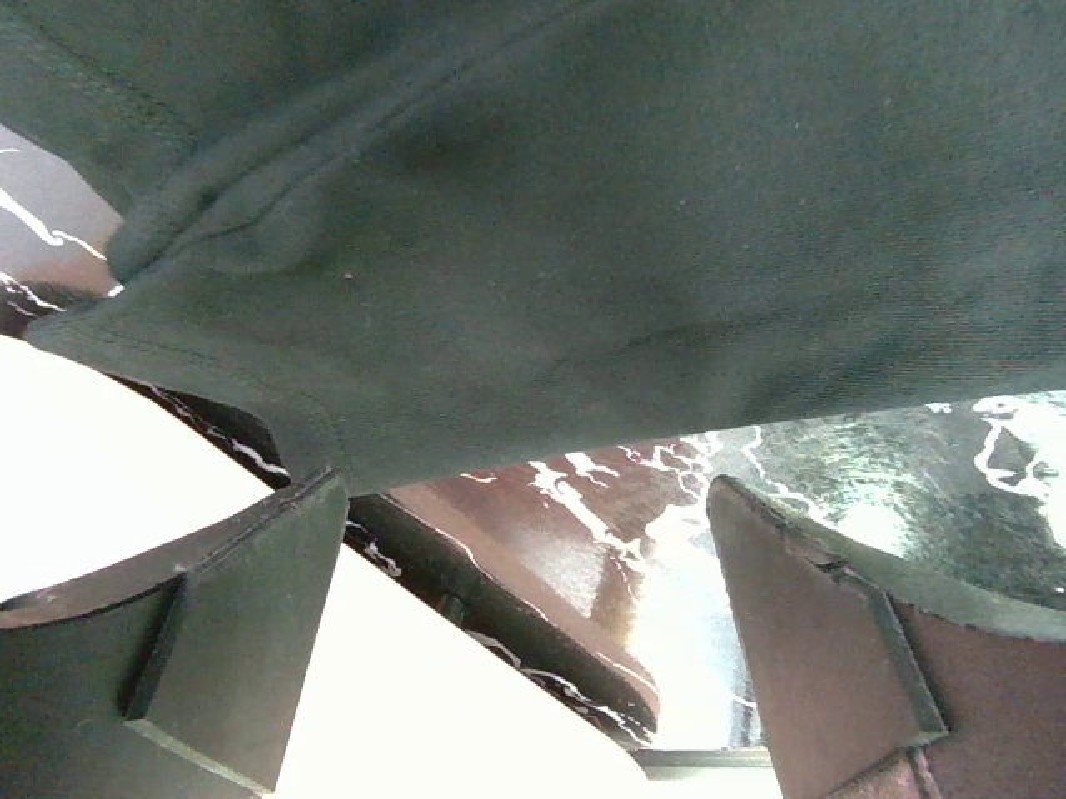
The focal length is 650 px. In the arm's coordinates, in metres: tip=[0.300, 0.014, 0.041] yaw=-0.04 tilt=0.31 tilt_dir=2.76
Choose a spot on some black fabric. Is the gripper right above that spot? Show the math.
Black fabric: pixel (508, 232)
Going straight down, the gripper lands at: (558, 412)
Error right in the image ≈ -0.012 m
Error up in the image ≈ 0.051 m
Image right, in the arm's axes = (cos(yaw), sin(yaw)) = (cos(-0.04), sin(-0.04)) = (0.999, -0.040)
Image up, in the arm's axes = (-sin(yaw), cos(yaw)) = (0.040, 0.999)
Move = error right * image right + error up * image up = -0.012 * (0.999, -0.040) + 0.051 * (0.040, 0.999) = (-0.010, 0.051) m
Goal = tip + move = (0.300, 0.014) + (-0.010, 0.051) = (0.290, 0.065) m
Distance to move = sqrt((-0.010)^2 + 0.051^2) = 0.052 m
Lined up (within 0.02 m)? 0.052 >= 0.02, so no
